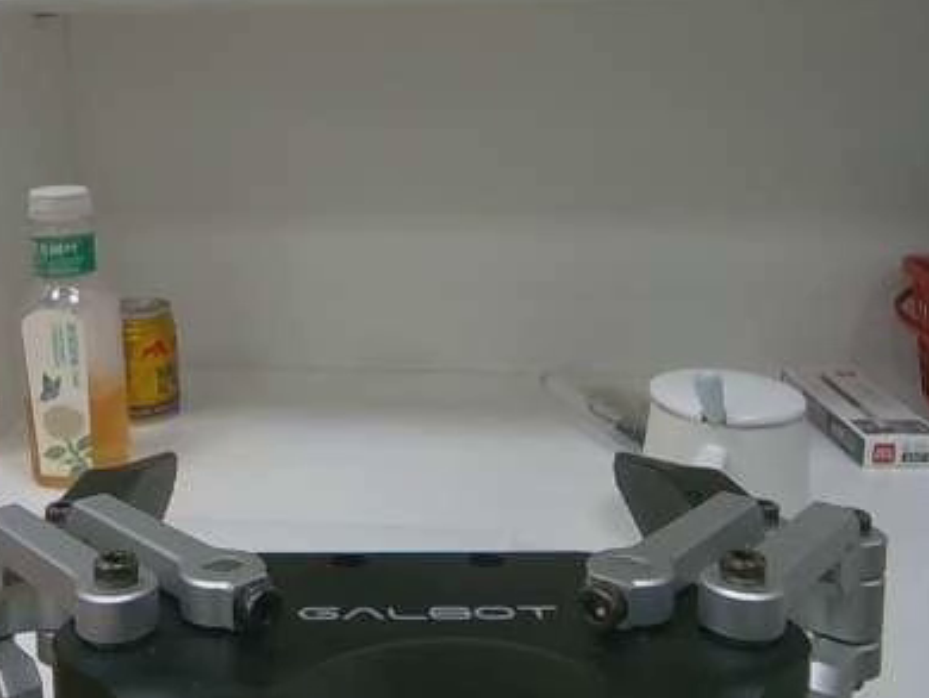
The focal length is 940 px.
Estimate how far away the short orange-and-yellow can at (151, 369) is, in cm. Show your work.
Actual size ~ 9.4 cm
Endpoints: (147, 299), (155, 416)
Size in pixels = sqrt((155 - 147)**2 + (416 - 299)**2) = 117 px
Depth = focal length * actual size / size in pixels = 940 * 9.4 / 117 = 75.5 cm
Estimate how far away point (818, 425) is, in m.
0.72
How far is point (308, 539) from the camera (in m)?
0.56
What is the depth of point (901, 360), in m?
0.80
